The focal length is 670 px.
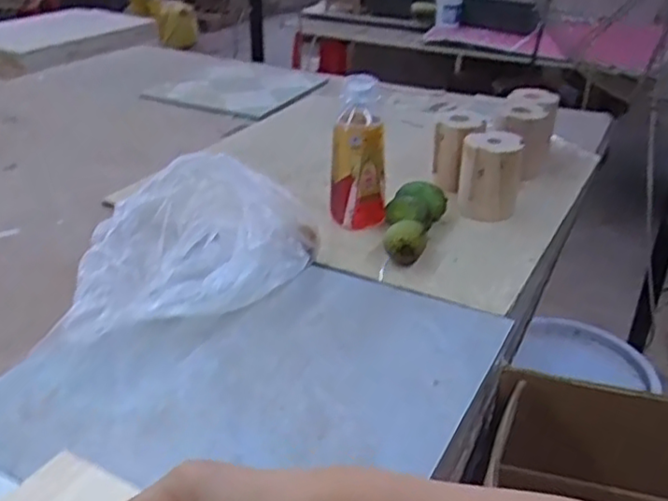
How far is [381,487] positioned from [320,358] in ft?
1.060

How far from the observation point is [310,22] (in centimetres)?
223.6

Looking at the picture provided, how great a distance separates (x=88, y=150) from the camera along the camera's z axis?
3.798 feet

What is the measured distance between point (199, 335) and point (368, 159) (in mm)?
313

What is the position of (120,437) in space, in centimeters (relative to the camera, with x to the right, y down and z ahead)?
(-17.9, 15.7, 56.1)

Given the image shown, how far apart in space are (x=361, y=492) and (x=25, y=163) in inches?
38.93

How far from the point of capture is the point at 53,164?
111.5 centimetres

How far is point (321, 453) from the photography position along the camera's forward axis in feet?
1.797

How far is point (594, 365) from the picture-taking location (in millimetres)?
1149

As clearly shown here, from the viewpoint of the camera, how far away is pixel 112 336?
656 millimetres

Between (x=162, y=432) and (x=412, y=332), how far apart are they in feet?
0.899

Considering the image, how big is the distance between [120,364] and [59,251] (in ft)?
0.866

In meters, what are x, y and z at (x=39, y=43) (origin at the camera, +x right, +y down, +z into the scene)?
(-0.880, -0.619, 2.007)

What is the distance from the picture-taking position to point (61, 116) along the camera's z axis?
126.8cm

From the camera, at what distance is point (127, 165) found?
3.637ft

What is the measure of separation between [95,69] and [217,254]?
858 millimetres

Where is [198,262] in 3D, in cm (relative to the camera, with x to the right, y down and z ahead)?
(-15.9, 1.4, 78.7)

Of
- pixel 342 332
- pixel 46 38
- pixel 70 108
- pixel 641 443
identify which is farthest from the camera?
pixel 46 38

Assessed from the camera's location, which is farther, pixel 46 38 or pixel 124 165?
pixel 46 38

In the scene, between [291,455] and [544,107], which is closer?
[291,455]

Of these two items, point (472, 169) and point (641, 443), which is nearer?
point (641, 443)

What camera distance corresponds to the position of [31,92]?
1349 mm

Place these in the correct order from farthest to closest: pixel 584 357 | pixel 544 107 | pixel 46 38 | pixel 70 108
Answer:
pixel 46 38 > pixel 70 108 > pixel 584 357 > pixel 544 107
